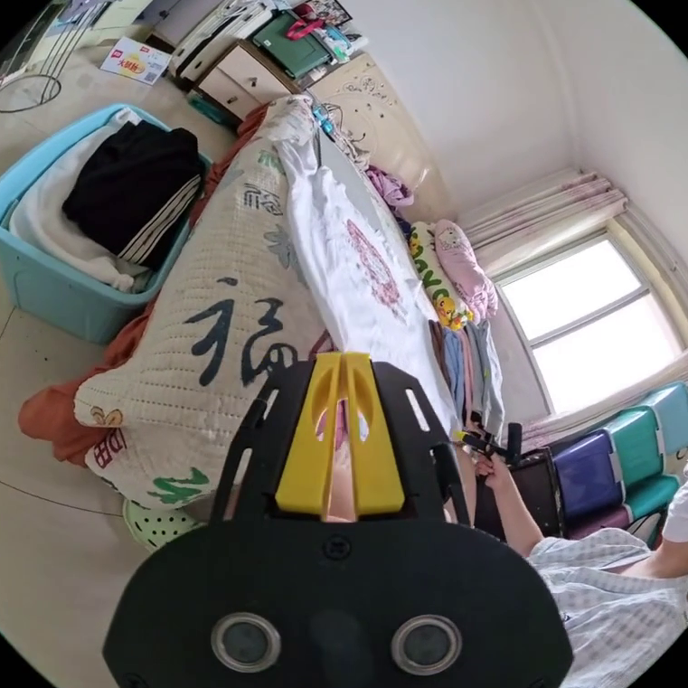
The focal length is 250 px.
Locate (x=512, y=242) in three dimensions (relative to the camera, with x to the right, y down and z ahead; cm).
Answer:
(170.4, -103.2, 212.2)

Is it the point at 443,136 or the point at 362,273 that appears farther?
the point at 443,136

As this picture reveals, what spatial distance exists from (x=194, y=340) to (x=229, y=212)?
0.206m

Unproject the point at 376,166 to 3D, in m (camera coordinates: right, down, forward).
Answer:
(0.302, -1.655, 2.027)

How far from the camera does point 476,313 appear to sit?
72.18 inches

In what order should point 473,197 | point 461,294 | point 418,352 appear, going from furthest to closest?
1. point 473,197
2. point 461,294
3. point 418,352

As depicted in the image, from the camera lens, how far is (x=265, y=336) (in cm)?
22.3

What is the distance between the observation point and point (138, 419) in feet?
0.503

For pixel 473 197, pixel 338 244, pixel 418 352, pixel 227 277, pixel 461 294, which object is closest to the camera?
pixel 227 277

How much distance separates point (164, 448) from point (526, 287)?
302.9 cm

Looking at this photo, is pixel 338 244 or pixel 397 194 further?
pixel 397 194

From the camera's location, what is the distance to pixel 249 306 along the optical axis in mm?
229

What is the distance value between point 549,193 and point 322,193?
2.970 meters

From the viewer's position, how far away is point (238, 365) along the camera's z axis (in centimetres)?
19.6

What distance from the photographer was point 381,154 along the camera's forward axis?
1.953 m

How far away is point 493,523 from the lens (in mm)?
962

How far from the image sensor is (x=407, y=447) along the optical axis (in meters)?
0.074

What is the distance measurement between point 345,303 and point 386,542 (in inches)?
13.76

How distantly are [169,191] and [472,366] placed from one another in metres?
1.073

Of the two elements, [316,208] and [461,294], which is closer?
[316,208]

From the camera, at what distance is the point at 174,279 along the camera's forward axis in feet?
0.786

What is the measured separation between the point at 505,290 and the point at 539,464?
1958 mm

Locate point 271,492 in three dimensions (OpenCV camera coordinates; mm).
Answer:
(-20, 41, 61)
